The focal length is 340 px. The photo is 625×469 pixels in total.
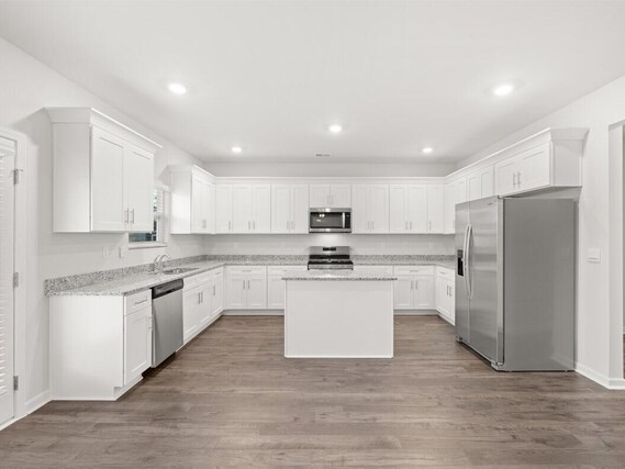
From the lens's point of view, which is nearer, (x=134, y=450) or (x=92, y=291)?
(x=134, y=450)

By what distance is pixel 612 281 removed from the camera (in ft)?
10.5

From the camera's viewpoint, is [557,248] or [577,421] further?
[557,248]

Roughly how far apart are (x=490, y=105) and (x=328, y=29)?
231 cm

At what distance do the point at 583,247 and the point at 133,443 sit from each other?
14.5ft

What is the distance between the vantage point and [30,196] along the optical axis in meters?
2.84

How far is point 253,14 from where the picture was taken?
2250 millimetres

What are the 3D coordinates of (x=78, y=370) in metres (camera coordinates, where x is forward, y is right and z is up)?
(3.05, -2.03, -1.18)

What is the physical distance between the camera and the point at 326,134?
4922 millimetres

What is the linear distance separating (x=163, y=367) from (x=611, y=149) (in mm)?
5070

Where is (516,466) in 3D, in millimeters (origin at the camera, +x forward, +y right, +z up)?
(2113, 1277, -1447)

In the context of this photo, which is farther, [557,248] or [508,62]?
[557,248]

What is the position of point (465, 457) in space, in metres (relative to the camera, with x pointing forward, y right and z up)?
(2.21, 1.00, -1.45)

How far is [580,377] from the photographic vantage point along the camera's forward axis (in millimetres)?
3428

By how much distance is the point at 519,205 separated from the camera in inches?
143

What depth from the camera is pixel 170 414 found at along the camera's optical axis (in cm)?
280

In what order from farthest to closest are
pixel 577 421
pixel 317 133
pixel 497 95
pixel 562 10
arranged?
1. pixel 317 133
2. pixel 497 95
3. pixel 577 421
4. pixel 562 10

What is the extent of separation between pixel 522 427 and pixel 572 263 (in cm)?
197

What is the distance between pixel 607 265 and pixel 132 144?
191 inches

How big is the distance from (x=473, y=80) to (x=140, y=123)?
13.0 ft

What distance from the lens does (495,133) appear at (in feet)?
15.8

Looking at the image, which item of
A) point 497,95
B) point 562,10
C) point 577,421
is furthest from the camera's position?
point 497,95

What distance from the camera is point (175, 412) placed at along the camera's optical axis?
9.31 ft
